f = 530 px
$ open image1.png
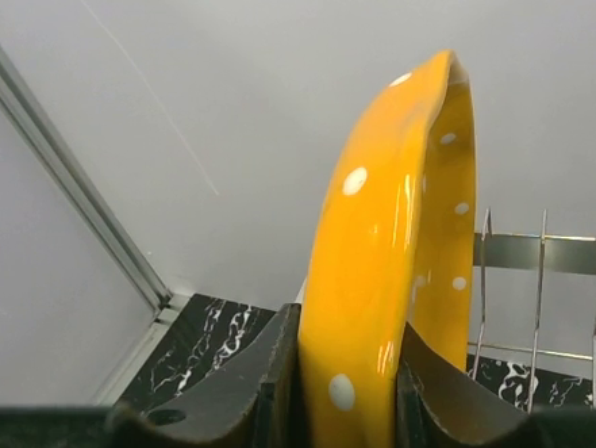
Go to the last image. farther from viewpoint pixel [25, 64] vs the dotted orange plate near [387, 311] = pixel [25, 64]
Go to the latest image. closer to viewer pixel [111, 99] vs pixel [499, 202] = pixel [499, 202]
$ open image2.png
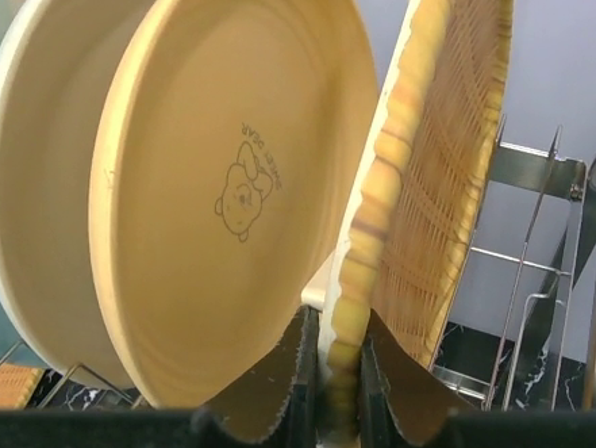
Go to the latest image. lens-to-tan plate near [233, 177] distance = 22.1 centimeters
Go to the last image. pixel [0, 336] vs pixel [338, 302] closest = pixel [338, 302]
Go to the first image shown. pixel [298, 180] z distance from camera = 55.8 centimeters
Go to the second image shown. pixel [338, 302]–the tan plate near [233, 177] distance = 12.4 centimeters
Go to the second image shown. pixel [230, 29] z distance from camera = 19.9 centimeters
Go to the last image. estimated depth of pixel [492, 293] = 57.6 centimeters
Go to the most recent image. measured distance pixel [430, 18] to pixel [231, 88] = 11.0 centimeters
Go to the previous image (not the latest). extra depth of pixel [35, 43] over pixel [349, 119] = 12.2 centimeters
